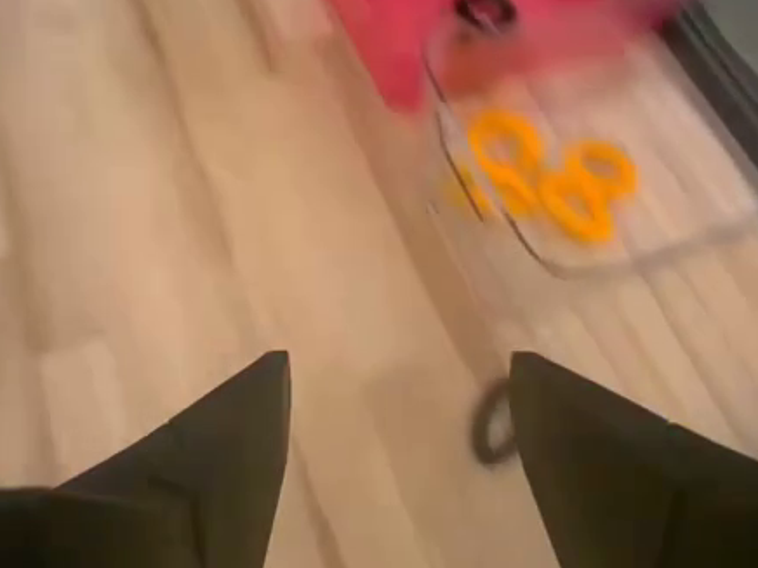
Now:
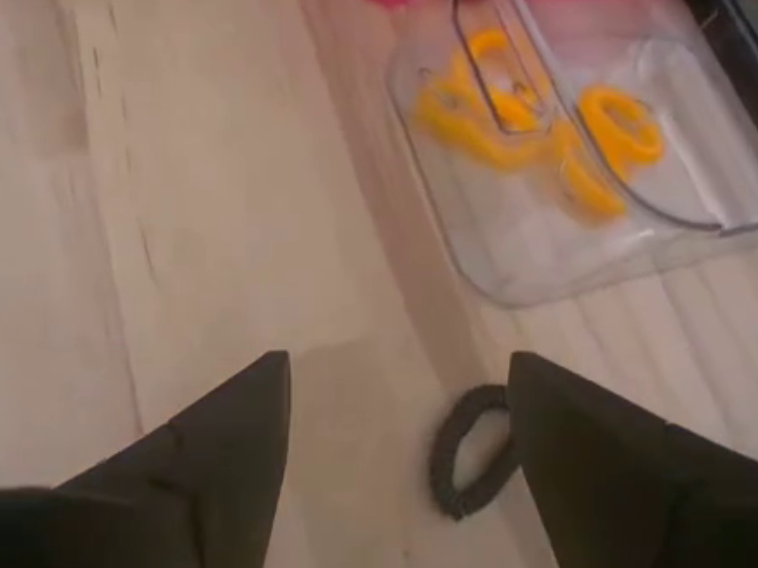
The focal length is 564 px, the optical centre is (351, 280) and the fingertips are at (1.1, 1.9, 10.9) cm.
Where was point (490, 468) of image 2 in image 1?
[514, 433]
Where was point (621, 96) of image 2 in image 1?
[601, 146]
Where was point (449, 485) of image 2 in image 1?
[486, 446]
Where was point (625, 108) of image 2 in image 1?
[603, 155]
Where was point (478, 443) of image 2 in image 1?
[505, 418]
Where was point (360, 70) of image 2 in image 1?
[397, 170]
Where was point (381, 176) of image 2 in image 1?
[418, 244]
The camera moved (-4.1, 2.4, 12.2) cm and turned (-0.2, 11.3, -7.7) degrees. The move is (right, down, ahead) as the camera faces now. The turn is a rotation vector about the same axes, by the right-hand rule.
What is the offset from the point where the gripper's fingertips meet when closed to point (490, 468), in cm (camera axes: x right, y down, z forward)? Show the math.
Same point in image 1: (514, 433)
Lens distortion: small
Without the rotation = (514, 433) rotated by (0.2, -11.3, 7.7) degrees = (378, 438)
Parallax in x = 378 - 490 = -112 px
Pixels from centre = 378 - 351 = 27 px
Depth = (focal length × move right - pixels from centre × move ahead) / parallax = (564 × (-4.1) - 27 × 12.2) / (-112) = (-2312.4 - 329.4) / (-112) = -2641.8 / (-112) = 23.6 cm
Right of the camera = (x - centre x) × depth / focal length = (490 - 351) × 23.6 / 564 = 5.8 cm
Down from the camera = (y - centre y) × depth / focal length = (468 - 280) × 23.6 / 564 = 7.9 cm
Offset = (right, down, depth) - fingertips = (5.8, 7.9, 23.6) - (1.1, 1.9, 10.9) = (4.7, 6.0, 12.7) cm
Between the fingers? no
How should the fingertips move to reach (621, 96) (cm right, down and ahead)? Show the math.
Same point in image 1: (601, 146)
Lens distortion: small
Without the rotation = (601, 146) rotated by (0.2, -11.3, 7.7) degrees = (492, 178)
Parallax in x = 492 - 621 = -129 px
Pixels from centre = 492 - 351 = 141 px
Depth = (focal length × move right - pixels from centre × move ahead) / parallax = (564 × (-4.1) - 141 × 12.2) / (-129) = (-2312.4 - 1720.2) / (-129) = -4032.6 / (-129) = 31.3 cm
Right of the camera ≈ 15.1 cm
Down from the camera ≈ -10.3 cm
Offset = (right, down, depth) - fingertips = (15.1, -10.3, 31.3) - (1.1, 1.9, 10.9) = (14.0, -12.2, 20.4) cm
Between the fingers? no
